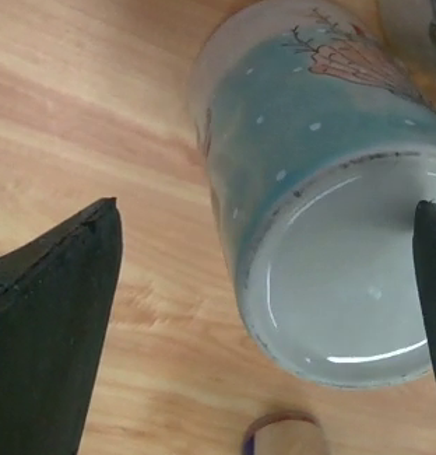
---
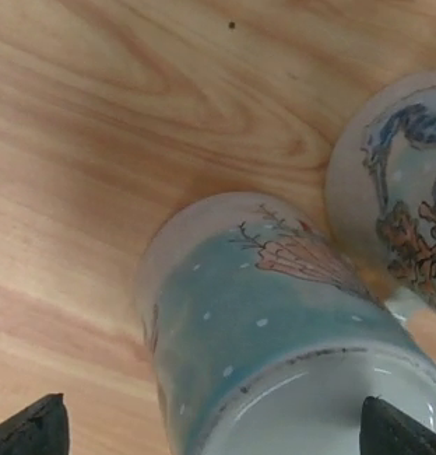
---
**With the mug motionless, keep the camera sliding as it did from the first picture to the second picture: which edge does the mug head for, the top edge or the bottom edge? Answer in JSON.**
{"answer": "the bottom edge"}

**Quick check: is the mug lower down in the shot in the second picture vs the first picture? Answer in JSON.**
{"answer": "yes"}

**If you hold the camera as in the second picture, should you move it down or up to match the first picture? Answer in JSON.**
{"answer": "down"}

